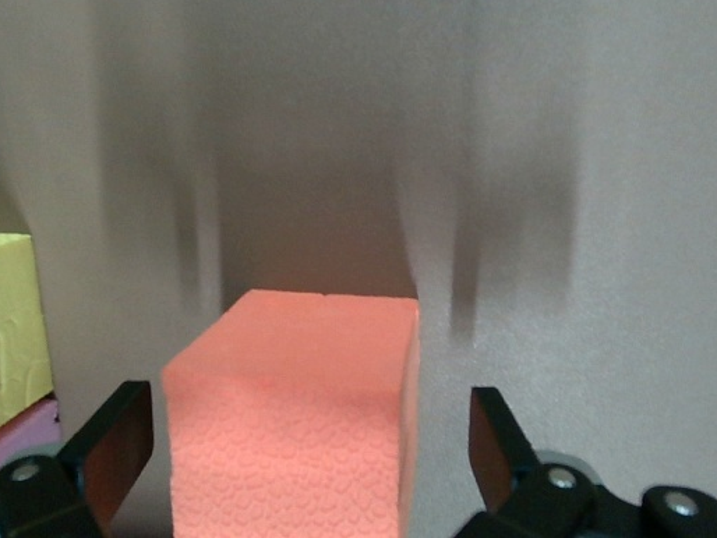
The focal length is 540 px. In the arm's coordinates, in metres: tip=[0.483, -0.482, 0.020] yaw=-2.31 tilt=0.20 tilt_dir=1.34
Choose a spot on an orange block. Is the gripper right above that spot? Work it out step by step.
Orange block: pixel (293, 413)
Spot straight below the gripper: (312, 413)
Offset right in the image ≈ 0.007 m (as if seen from straight overhead; perspective puts the point's pixel left of the landing spot)
Offset up in the image ≈ 0.025 m
Image right, in the arm's axes = (cos(yaw), sin(yaw)) = (cos(-2.31), sin(-2.31)) = (-0.674, -0.739)
Image up, in the arm's axes = (-sin(yaw), cos(yaw)) = (0.739, -0.674)
Move = offset right · image right + offset up · image up = 0.007 · (-0.674, -0.739) + 0.025 · (0.739, -0.674) = (0.014, -0.022) m
Goal = tip + move = (0.483, -0.482) + (0.014, -0.022) = (0.497, -0.504) m
Distance to move = √(0.014² + (-0.022)²) = 0.026 m
Lined up (within 0.02 m)? 0.026 ≥ 0.02, so no
